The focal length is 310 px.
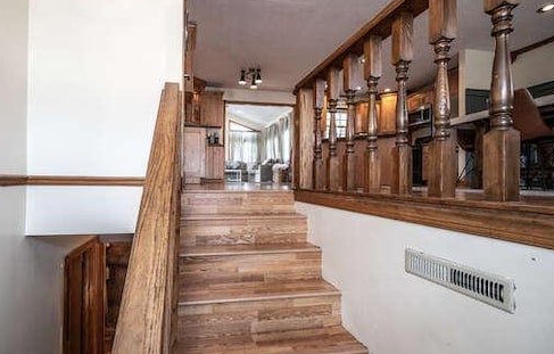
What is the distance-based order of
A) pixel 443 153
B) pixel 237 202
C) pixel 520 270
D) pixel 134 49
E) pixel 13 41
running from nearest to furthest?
pixel 520 270 < pixel 443 153 < pixel 13 41 < pixel 134 49 < pixel 237 202

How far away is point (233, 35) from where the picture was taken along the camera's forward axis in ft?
14.4

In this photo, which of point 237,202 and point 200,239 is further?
point 237,202

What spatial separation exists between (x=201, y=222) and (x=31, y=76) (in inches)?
54.0

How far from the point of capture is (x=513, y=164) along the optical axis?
0.97 m

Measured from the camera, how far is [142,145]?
200cm

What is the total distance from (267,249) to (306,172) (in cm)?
69

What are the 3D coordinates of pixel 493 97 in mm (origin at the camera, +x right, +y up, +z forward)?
(626, 231, 1007)

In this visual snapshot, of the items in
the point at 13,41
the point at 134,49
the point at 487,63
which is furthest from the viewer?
the point at 487,63

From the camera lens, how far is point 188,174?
17.9 ft

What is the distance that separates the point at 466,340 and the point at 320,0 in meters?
3.57

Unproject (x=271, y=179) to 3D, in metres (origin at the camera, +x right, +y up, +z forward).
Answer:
(-0.22, -0.08, 9.43)

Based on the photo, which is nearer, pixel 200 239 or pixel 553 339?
pixel 553 339

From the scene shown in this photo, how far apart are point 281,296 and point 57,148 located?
1630 mm

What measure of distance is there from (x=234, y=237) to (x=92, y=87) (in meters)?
1.33

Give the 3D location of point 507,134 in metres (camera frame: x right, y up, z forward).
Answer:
(0.64, 0.12, 0.96)

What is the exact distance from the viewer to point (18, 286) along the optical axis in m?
1.62

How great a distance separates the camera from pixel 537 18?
4.15 m

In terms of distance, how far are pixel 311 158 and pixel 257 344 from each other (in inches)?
51.7

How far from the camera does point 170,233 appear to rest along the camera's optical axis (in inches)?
29.3

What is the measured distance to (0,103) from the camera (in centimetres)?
146

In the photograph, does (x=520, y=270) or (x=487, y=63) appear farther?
(x=487, y=63)

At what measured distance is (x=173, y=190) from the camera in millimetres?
877
